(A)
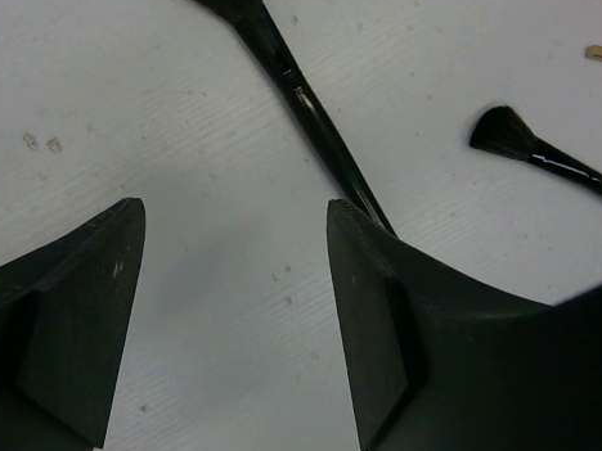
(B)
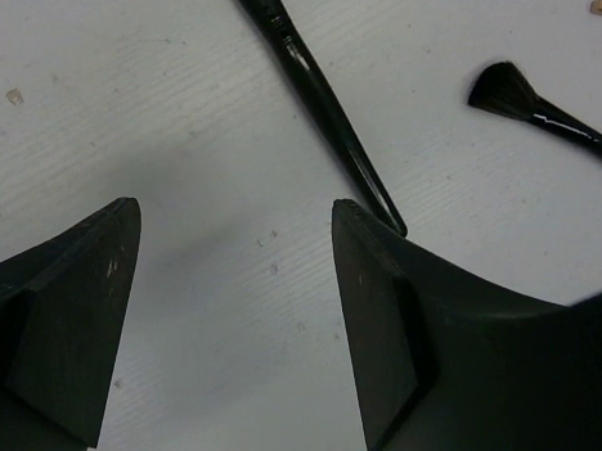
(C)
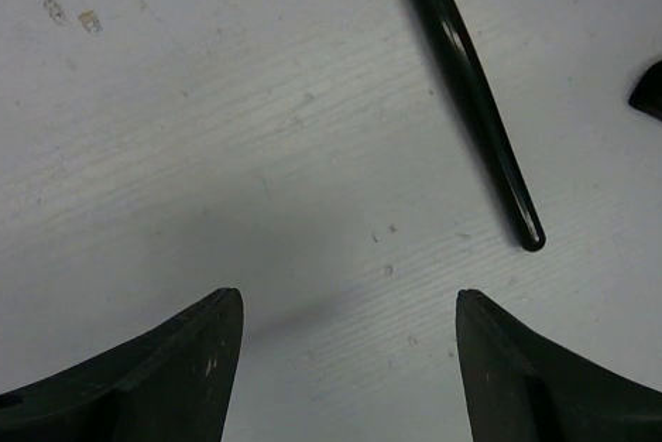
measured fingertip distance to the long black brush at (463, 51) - 11.0 cm.
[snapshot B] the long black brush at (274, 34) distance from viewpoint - 22.2 cm.
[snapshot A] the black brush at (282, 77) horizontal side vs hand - Right.
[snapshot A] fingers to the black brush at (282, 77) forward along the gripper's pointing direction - 10.2 cm.
